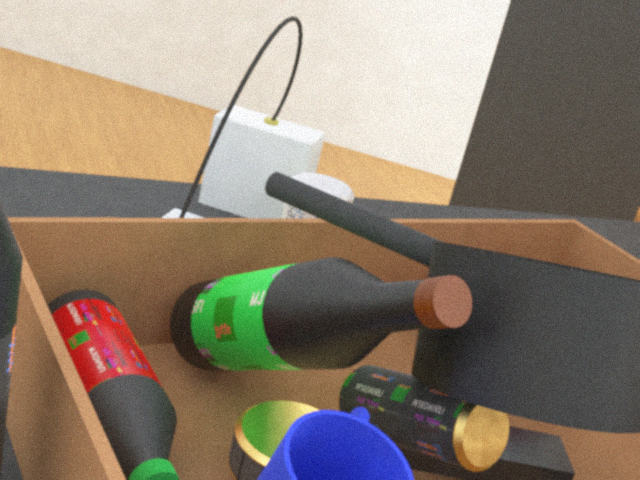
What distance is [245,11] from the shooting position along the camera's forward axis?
365.3 centimetres

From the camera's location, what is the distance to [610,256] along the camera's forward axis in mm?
916

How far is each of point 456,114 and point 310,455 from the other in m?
3.177

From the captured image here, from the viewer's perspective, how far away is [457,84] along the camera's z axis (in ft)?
11.645

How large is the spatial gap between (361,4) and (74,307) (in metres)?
3.046

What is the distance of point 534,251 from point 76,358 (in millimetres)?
518

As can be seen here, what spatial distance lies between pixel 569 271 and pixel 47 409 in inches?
12.77

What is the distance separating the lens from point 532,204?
2.219m

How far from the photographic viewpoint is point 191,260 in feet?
2.459

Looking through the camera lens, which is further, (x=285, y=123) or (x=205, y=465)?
(x=285, y=123)

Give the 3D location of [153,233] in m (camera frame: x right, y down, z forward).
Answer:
(-0.134, -0.005, 0.721)

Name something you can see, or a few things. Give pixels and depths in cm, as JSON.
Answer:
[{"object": "bottle", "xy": [118, 383], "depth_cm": 59.3}]

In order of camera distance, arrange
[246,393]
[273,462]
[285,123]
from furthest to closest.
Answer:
[285,123] > [246,393] > [273,462]

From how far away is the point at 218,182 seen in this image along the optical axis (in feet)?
3.512

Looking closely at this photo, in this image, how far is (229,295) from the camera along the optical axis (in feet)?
2.179

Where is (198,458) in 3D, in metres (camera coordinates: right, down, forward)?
(-0.088, 0.158, 0.646)

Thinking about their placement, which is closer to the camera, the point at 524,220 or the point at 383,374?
the point at 383,374

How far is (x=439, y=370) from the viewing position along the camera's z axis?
1.916 ft
